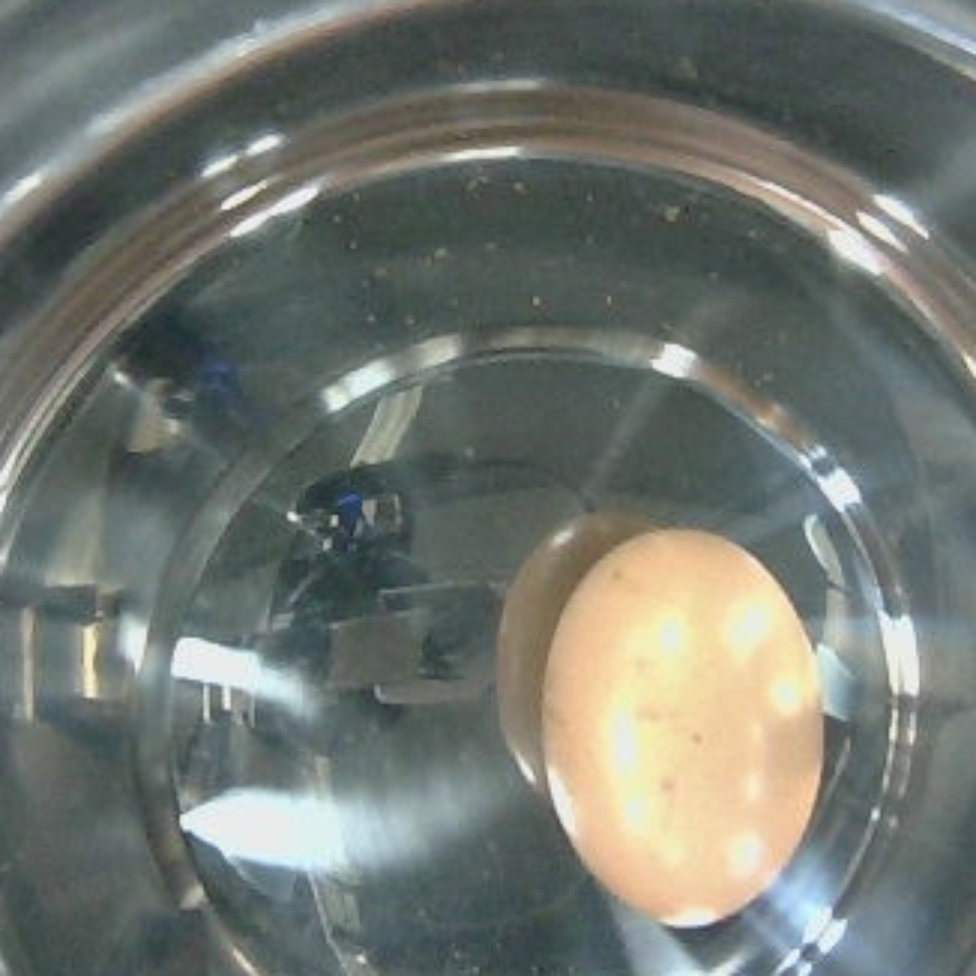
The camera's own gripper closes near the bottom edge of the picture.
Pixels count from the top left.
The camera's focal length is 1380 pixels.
- How far ahead of the fingertips is the egg located at column 681, row 723, measured along the gripper's pointing direction?
- 1.8 in
- What lateral and vertical jog brings the TCP onto the line toward the egg located at column 681, row 723?
- right 0.5 in, up 0.5 in
